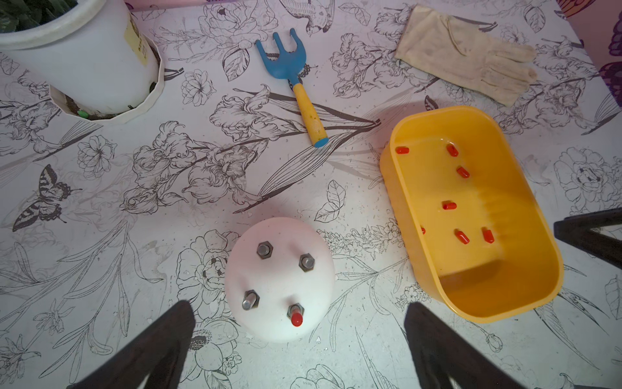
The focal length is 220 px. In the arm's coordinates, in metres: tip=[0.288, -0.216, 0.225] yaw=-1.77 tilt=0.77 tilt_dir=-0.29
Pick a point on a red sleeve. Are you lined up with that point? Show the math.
Red sleeve: pixel (296, 318)
Going straight down, the gripper lands at: (291, 289)
Offset right in the picture ~ 0.004 m
Offset up in the picture ~ -0.018 m
Picture right, in the arm's axes = (cos(yaw), sin(yaw)) = (cos(-1.77), sin(-1.77)) = (-0.198, -0.980)
Picture up, in the arm's axes = (-sin(yaw), cos(yaw)) = (0.980, -0.198)
Move = offset right * picture right + offset up * picture up = 0.004 * (-0.198, -0.980) + (-0.018) * (0.980, -0.198) = (-0.018, 0.000) m
Target = tip + move = (0.288, -0.216) + (-0.018, 0.000) = (0.270, -0.216) m
Length of the move = sqrt((-0.018)**2 + 0.000**2) = 0.018 m
Lined up (within 0.02 m)? 0.018 < 0.02, so yes
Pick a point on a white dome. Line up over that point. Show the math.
White dome: pixel (279, 279)
Going straight down, the gripper lands at: (291, 289)
Offset right in the picture ~ -0.010 m
Offset up in the picture ~ 0.008 m
Picture right, in the arm's axes = (cos(yaw), sin(yaw)) = (cos(-1.77), sin(-1.77)) = (-0.198, -0.980)
Picture up, in the arm's axes = (-sin(yaw), cos(yaw)) = (0.980, -0.198)
Move = offset right * picture right + offset up * picture up = -0.010 * (-0.198, -0.980) + 0.008 * (0.980, -0.198) = (0.010, 0.008) m
Target = tip + move = (0.288, -0.216) + (0.010, 0.008) = (0.298, -0.208) m
Length of the move = sqrt(0.010**2 + 0.008**2) = 0.013 m
Lined up already (within 0.02 m)? 0.013 < 0.02, so yes
